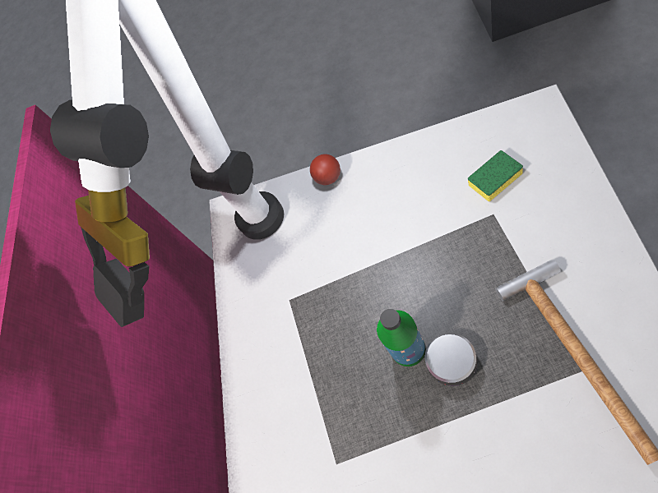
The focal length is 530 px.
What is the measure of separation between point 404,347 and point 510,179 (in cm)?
41.3

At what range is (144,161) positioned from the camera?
2.73 metres

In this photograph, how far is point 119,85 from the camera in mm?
682

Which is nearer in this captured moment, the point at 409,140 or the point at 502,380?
the point at 502,380

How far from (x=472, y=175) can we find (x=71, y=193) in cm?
75.9

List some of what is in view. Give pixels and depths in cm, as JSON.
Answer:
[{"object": "bottle", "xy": [400, 337], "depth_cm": 82.0}, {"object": "hammer", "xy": [579, 353], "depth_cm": 83.9}, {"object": "tray", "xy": [116, 292], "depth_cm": 78.7}, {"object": "ball", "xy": [325, 169], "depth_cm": 111.0}]

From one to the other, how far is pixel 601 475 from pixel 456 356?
10.49 inches

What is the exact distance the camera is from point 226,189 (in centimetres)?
98.2

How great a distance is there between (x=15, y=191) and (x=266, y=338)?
0.51 meters

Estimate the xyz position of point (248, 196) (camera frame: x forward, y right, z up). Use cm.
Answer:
(105.8, -16.1, 10.0)

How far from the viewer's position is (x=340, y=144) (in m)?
2.40

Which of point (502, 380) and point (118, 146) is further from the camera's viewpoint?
point (502, 380)

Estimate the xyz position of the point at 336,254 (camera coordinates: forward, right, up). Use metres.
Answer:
(1.080, 0.016, -0.016)

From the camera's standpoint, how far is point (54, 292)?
0.85 meters

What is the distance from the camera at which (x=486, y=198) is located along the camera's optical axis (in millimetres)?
1027

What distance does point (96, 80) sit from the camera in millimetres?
658

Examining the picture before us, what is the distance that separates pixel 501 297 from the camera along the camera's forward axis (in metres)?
0.92

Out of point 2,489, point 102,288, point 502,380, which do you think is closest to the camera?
point 2,489
